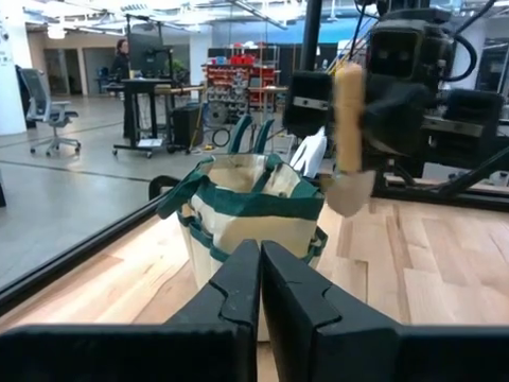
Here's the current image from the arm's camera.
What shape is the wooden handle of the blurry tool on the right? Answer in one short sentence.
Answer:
The handle is long, straight and roughly cylindrical.
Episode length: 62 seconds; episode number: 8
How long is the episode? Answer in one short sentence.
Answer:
The episode is 62 seconds long.
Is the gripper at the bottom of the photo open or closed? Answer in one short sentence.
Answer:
The gripper is closed, with its two black fingers touching.
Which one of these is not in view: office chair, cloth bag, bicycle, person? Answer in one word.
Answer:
Bicycle
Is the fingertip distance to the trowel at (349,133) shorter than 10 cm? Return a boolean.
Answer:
false
